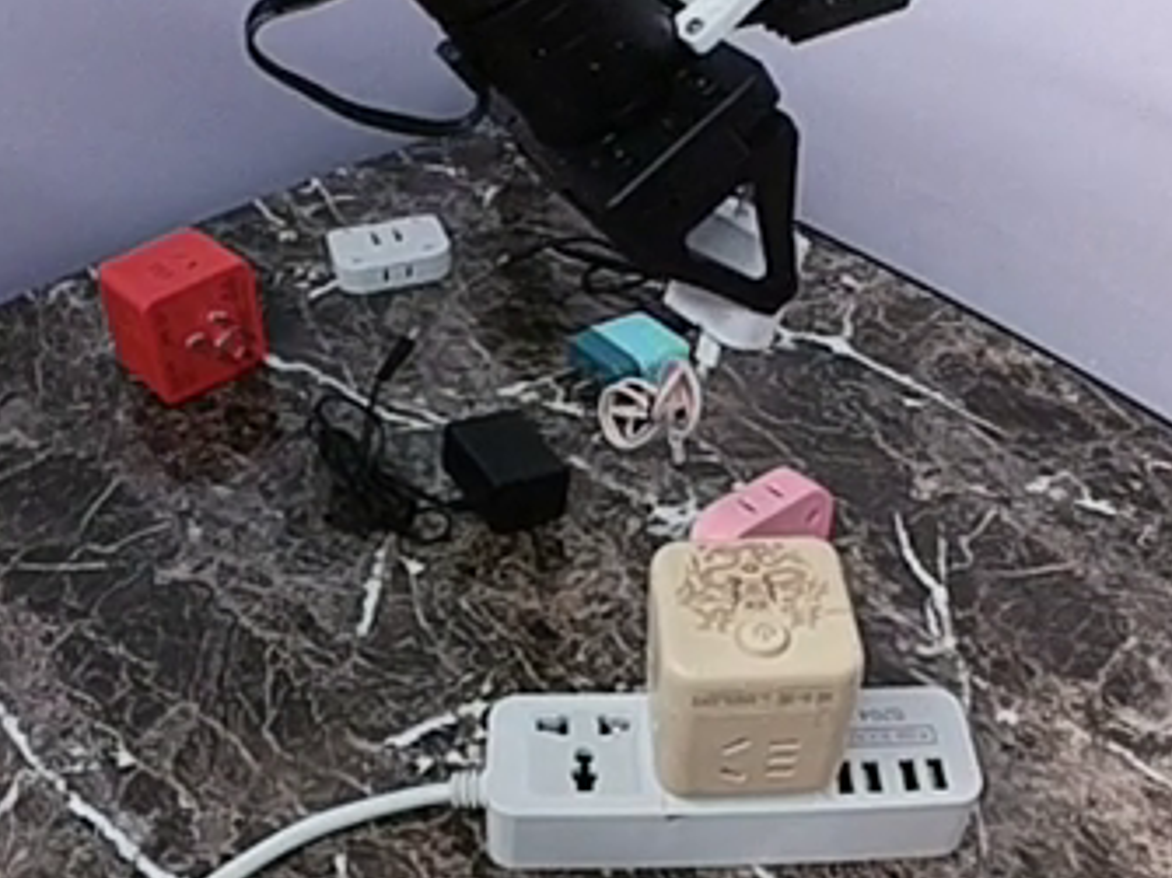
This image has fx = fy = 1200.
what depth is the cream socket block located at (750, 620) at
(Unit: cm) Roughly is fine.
I'd estimate 33 cm.
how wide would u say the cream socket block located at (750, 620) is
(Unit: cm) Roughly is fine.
6 cm, roughly.
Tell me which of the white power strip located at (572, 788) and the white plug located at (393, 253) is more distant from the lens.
I'd go with the white plug.
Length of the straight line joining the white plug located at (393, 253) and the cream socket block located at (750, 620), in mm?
Close to 393 mm.
